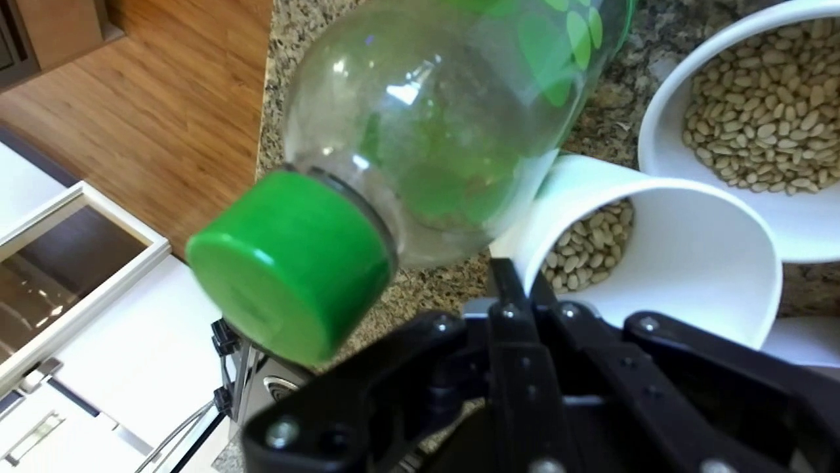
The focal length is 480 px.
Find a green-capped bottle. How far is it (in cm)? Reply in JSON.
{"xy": [441, 84], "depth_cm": 12.2}
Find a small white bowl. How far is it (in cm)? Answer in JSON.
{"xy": [800, 215], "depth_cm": 25.8}
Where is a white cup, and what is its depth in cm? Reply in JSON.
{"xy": [698, 270], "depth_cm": 19.1}
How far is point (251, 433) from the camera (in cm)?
8.3
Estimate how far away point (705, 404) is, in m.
0.11
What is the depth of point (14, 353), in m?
2.22
